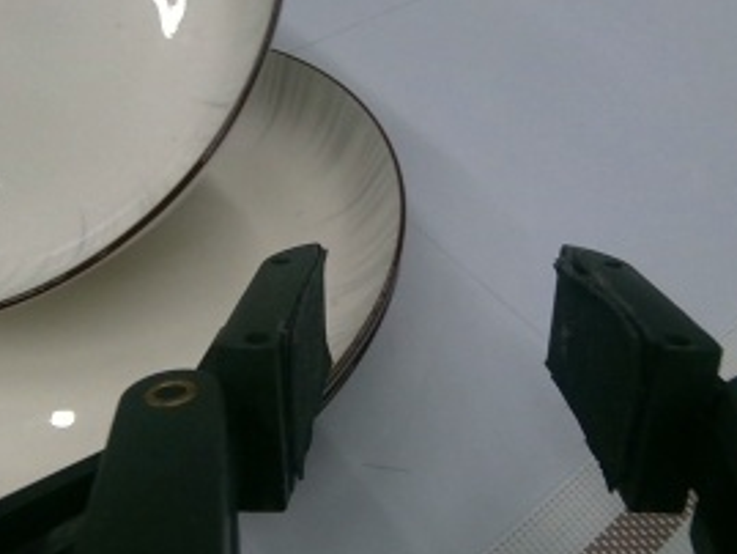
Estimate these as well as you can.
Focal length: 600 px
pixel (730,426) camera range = 6.4 centimeters
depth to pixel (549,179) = 22.3 centimeters
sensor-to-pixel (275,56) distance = 21.0 centimeters
